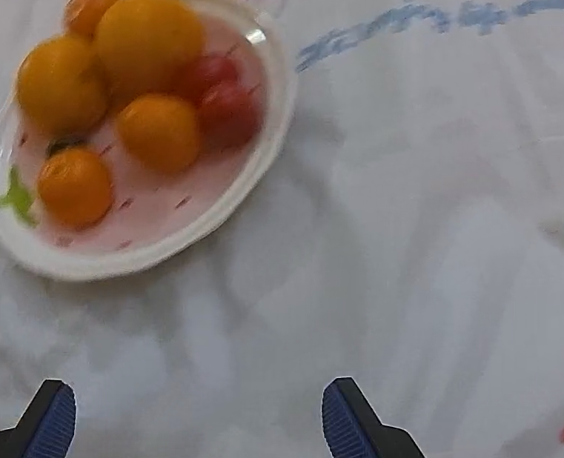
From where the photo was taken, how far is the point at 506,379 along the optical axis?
16.2 centimetres

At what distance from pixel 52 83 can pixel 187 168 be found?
0.093m

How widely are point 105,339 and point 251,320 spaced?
77 mm

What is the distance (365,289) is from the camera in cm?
18.7

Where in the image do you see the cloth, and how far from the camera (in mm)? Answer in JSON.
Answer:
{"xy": [439, 259], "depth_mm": 185}

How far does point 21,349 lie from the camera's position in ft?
0.710

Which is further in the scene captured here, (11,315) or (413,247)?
(11,315)

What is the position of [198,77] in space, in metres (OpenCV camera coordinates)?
(-0.042, -0.081, 0.232)

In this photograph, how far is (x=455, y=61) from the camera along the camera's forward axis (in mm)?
215

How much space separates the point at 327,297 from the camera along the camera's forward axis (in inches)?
7.57

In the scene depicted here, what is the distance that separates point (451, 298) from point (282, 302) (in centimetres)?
7.4

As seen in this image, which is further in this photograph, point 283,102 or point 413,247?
point 283,102

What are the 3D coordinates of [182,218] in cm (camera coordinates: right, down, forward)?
(-4.9, -0.6, 22.4)

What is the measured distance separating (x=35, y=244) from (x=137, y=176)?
0.069 metres

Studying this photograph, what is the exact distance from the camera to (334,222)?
0.664 ft

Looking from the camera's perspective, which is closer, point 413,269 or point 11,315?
point 413,269

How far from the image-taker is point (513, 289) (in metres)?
0.180

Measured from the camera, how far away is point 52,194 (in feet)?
0.708
